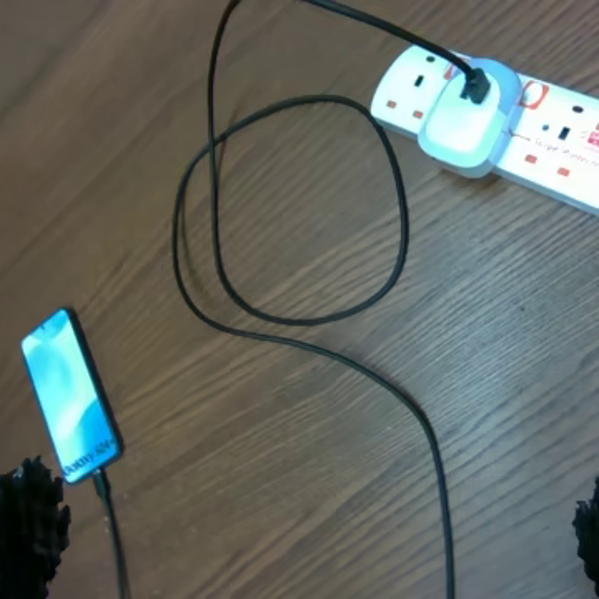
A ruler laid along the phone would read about 15.5 centimeters.
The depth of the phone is 49.9 centimeters.
